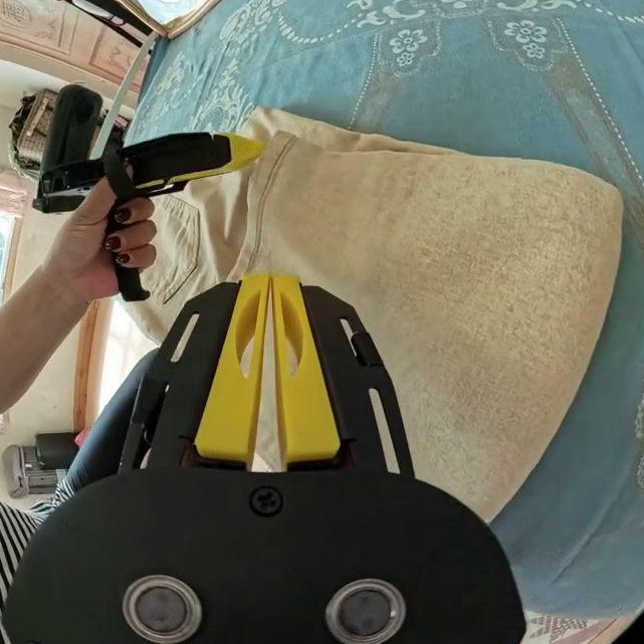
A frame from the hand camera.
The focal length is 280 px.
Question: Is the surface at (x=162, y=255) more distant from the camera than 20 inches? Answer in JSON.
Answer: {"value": false}

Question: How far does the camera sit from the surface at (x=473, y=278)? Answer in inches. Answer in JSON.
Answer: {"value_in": 5.2}

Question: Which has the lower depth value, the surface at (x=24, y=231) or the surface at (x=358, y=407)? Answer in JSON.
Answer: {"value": "surface at (x=358, y=407)"}

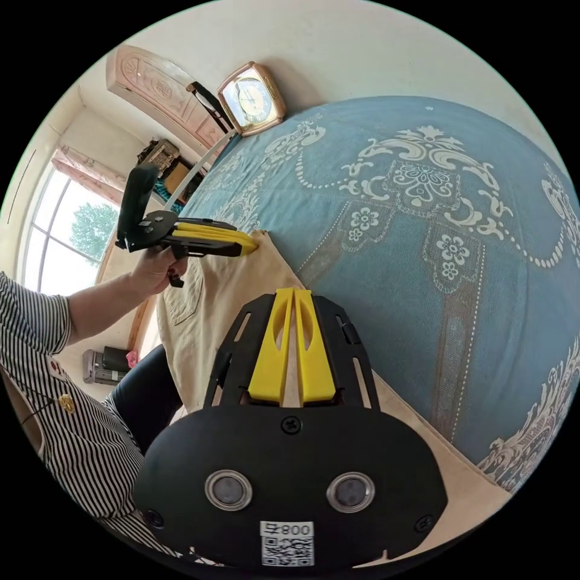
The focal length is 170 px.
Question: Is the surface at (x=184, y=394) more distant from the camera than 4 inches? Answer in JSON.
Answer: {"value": true}

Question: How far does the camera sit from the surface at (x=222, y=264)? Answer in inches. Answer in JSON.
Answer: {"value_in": 11.4}

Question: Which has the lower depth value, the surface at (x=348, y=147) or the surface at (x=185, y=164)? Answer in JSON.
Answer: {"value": "surface at (x=348, y=147)"}

